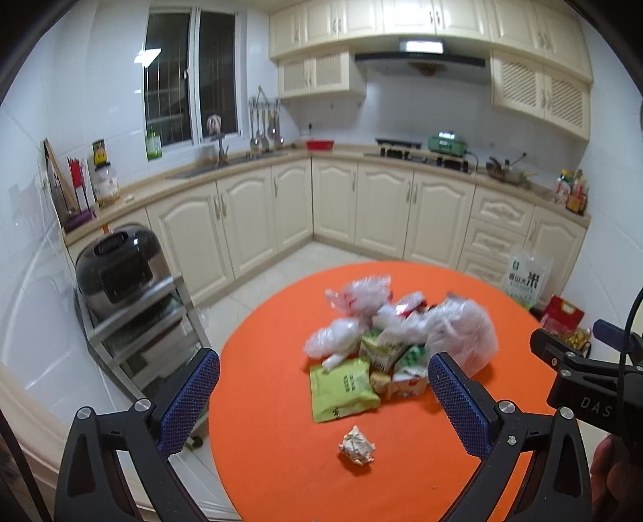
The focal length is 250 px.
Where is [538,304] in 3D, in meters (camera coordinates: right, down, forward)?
(1.422, 0.164, 1.224)

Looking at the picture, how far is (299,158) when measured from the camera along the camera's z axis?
1.760 metres

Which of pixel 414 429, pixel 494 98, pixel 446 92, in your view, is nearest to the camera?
pixel 414 429

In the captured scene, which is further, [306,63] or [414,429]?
[306,63]

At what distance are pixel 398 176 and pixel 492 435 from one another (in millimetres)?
1803

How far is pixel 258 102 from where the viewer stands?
1814mm

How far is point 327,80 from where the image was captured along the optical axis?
1.704 m

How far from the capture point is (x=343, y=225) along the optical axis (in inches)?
81.98

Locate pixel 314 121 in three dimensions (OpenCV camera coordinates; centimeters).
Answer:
(-6.4, -159.3, 224.0)

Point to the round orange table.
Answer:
(273, 401)

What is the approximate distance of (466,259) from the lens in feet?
5.254

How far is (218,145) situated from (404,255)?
1.654m

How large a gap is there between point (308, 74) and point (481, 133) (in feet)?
5.077

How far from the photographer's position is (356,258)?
2.010 m

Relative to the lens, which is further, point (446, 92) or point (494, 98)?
point (446, 92)

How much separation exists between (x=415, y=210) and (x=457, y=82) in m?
1.186

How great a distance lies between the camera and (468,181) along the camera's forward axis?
1.352 m

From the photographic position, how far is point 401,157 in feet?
5.531
